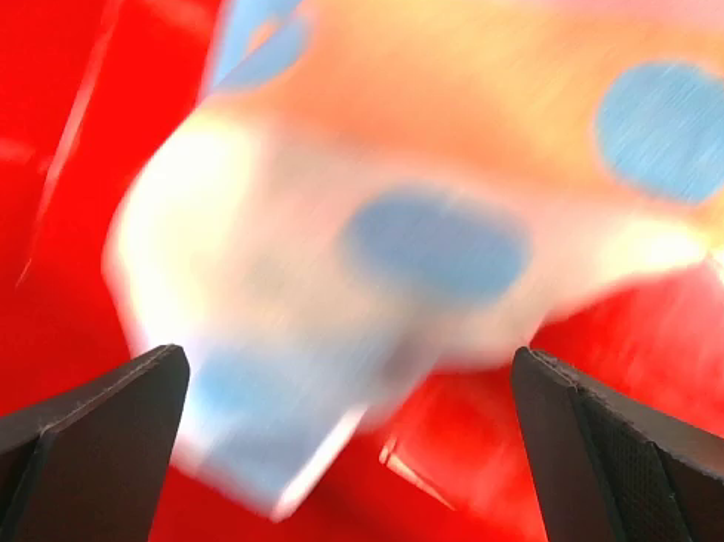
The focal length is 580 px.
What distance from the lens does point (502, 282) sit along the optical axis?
0.167m

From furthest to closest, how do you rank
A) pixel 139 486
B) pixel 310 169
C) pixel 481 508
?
pixel 481 508 > pixel 310 169 > pixel 139 486

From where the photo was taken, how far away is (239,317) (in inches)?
6.76

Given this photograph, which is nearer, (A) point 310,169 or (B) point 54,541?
(B) point 54,541

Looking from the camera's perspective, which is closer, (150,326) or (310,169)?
(310,169)

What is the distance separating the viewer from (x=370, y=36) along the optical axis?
0.557 ft

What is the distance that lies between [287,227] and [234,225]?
1.6cm

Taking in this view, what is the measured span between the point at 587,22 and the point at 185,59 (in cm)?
16.2

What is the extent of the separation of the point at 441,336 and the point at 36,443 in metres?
0.115

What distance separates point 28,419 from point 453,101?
130 mm

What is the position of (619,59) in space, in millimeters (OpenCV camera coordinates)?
(74, -61, 169)

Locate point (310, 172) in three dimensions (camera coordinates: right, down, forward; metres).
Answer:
(-0.014, -0.027, 0.162)

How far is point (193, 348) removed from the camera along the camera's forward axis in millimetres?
178

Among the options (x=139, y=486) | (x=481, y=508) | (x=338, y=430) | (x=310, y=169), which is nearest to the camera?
(x=139, y=486)

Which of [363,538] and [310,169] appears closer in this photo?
[310,169]

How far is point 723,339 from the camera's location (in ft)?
0.649

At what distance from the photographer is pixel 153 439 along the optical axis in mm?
124

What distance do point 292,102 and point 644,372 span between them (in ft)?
0.502

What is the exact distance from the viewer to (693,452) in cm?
8.4

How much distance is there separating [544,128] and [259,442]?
131 millimetres

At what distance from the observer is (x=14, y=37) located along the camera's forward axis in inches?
8.83

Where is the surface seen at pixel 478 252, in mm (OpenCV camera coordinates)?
(33, -5, 164)

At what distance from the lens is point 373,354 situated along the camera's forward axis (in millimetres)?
171
